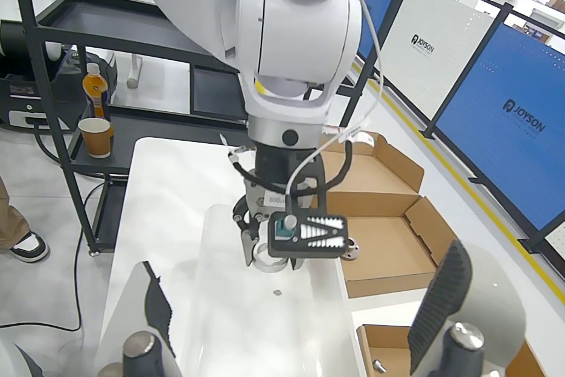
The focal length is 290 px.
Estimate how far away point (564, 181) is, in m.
1.698
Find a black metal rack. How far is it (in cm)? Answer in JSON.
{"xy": [97, 20], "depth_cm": 66.0}
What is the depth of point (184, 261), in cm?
44.5
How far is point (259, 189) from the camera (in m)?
0.314
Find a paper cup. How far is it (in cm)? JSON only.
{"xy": [94, 128], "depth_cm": 77.5}
